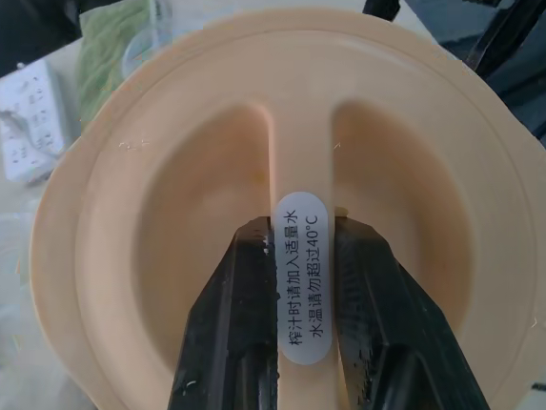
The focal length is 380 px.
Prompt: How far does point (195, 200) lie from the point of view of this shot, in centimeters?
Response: About 10.6 cm

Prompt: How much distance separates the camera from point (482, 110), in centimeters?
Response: About 9.9 cm

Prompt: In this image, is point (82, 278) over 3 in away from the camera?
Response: Yep

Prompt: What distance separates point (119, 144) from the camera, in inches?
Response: About 3.7 in

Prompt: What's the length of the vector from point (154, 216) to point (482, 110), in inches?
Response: About 3.6 in

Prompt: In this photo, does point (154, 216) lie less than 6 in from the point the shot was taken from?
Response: Yep

